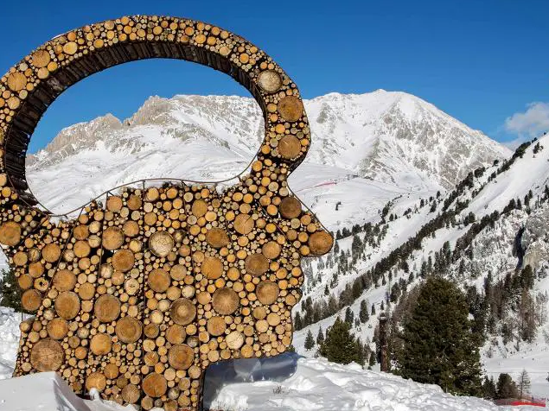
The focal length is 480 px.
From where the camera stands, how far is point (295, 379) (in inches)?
359

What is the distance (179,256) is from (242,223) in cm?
110

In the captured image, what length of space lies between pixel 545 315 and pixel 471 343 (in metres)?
64.0

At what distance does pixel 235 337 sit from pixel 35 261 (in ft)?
11.0

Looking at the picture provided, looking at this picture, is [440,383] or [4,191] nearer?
[4,191]

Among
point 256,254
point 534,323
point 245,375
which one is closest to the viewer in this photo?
point 256,254

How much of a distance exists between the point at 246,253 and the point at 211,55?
3.27 metres

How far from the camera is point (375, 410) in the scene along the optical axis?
757 cm

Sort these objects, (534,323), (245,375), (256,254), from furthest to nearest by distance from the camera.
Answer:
(534,323)
(245,375)
(256,254)

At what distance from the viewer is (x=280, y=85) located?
7.59m

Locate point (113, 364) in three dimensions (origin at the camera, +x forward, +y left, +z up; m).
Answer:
(7.21, 2.41, -2.39)

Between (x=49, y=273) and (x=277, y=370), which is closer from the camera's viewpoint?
(x=49, y=273)

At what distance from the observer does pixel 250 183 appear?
24.6 ft

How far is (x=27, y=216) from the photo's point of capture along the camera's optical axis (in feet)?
24.8

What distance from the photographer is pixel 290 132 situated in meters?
7.58

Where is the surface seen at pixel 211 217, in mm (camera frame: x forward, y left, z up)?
(7443, 977, -180)

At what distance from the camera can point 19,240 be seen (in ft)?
24.5

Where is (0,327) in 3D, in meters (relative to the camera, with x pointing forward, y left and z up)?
(11.94, 6.82, -3.04)

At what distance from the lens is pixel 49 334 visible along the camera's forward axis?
24.0ft

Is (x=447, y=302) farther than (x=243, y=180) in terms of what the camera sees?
Yes

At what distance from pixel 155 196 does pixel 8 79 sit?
121 inches

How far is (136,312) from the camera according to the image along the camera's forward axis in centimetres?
728

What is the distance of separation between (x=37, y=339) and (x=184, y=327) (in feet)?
7.53
